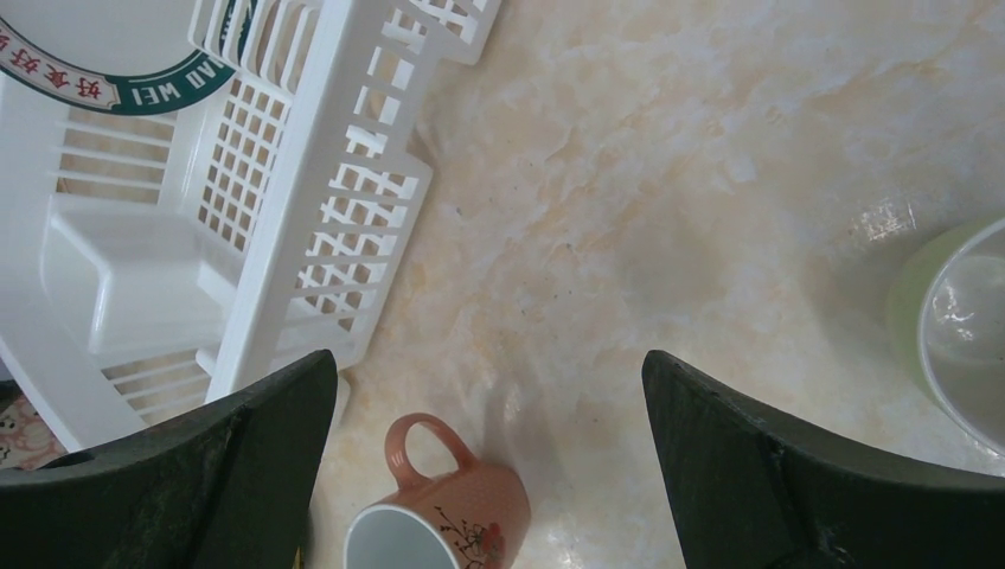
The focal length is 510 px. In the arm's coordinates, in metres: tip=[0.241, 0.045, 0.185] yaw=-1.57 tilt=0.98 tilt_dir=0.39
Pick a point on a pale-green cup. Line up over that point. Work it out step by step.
Pale-green cup: at (954, 338)
Going straight down, the gripper lands at: (638, 324)
Error right in the picture ≈ 0.144 m
Error up in the picture ≈ -0.001 m
Picture right, in the arm's axes = (cos(yaw), sin(yaw)) = (cos(-1.57), sin(-1.57)) = (0.001, -1.000)
Picture up, in the arm's axes = (-sin(yaw), cos(yaw)) = (1.000, 0.001)
Move = error right × picture right + error up × picture up = 0.144 × (0.001, -1.000) + (-0.001) × (1.000, 0.001) = (-0.001, -0.144) m
New position = tip + move = (0.241, 0.045) + (-0.001, -0.144) = (0.240, -0.099) m
Length of the move = √((-0.001)² + (-0.144)²) = 0.144 m
Already lined up (within 0.02 m)? 0.144 ≥ 0.02, so no
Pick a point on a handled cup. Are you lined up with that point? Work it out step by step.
Handled cup: at (445, 526)
Going straight down, the gripper lands at: (638, 324)
Error right in the picture ≈ -0.071 m
Error up in the picture ≈ -0.097 m
Picture right, in the arm's axes = (cos(yaw), sin(yaw)) = (cos(-1.57), sin(-1.57)) = (0.001, -1.000)
Picture up, in the arm's axes = (-sin(yaw), cos(yaw)) = (1.000, 0.001)
Move = error right × picture right + error up × picture up = -0.071 × (0.001, -1.000) + (-0.097) × (1.000, 0.001) = (-0.097, 0.071) m
New position = tip + move = (0.241, 0.045) + (-0.097, 0.071) = (0.144, 0.116) m
Length of the move = √((-0.097)² + 0.071²) = 0.120 m
Lined up (within 0.02 m)? 0.120 ≥ 0.02, so no
